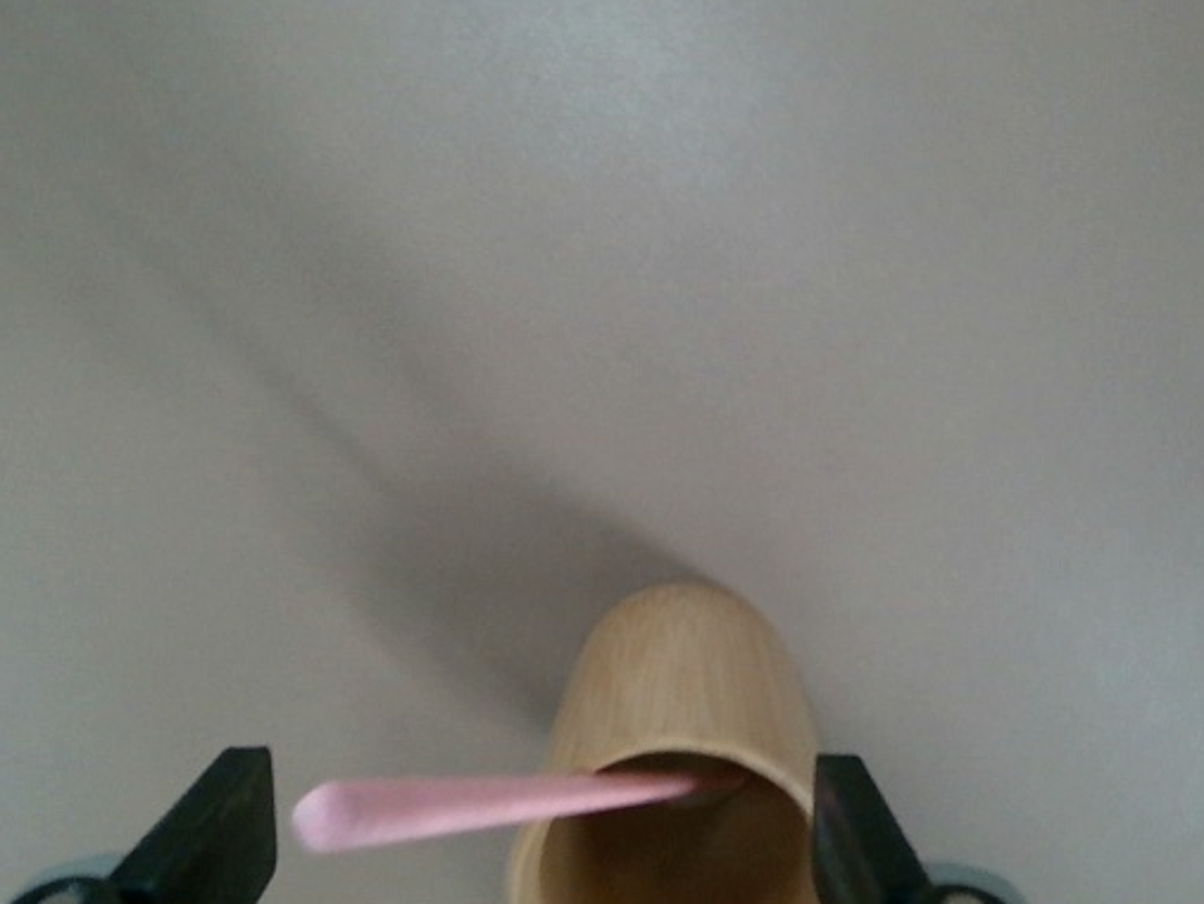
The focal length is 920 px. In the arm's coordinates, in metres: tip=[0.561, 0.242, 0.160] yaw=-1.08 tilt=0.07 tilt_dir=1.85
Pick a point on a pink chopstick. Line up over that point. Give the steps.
Pink chopstick: at (346, 814)
Spot straight below the gripper: (609, 566)
Error right in the image ≈ -0.022 m
Error up in the image ≈ 0.015 m (measured parallel to the ground, though from here the point appears below the landing spot)
Image right, in the arm's axes = (cos(yaw), sin(yaw)) = (cos(-1.08), sin(-1.08)) = (0.471, -0.882)
Image up, in the arm's axes = (-sin(yaw), cos(yaw)) = (0.882, 0.471)
Move = error right × image right + error up × image up = -0.022 × (0.471, -0.882) + 0.015 × (0.882, 0.471) = (0.003, 0.026) m
Goal = tip + move = (0.561, 0.242) + (0.003, 0.026) = (0.564, 0.268) m
Distance to move = √(0.003² + 0.026²) = 0.026 m
Lined up to begin with (within 0.02 m)? 0.026 ≥ 0.02, so no
